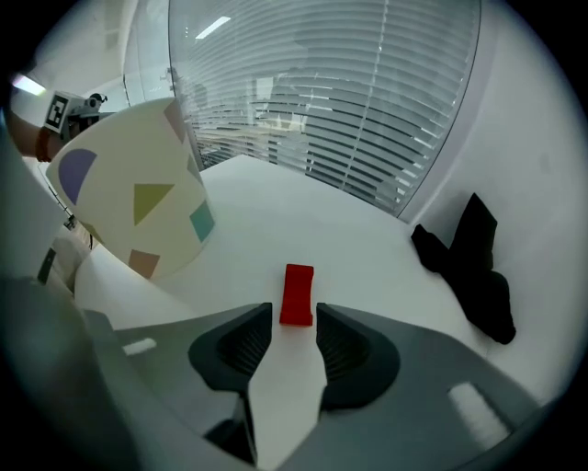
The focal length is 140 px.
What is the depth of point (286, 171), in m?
0.356
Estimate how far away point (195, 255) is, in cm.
17.6
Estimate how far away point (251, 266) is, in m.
0.175
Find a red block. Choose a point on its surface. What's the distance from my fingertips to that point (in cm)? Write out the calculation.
Where the fingertips would meet: at (286, 298), depth ~ 10.7 cm
Red block: at (296, 287), depth ~ 14.8 cm
Forward = object depth - fingertip depth = 14.8 - 10.7 = 4.1 cm
Right of the fingertips ~ 0.9 cm
Down from the fingertips ~ 0.7 cm
Total distance = sqrt(forward**2 + right**2 + down**2) = sqrt(4.1**2 + 0.9**2 + 0.7**2) = 4.3 cm
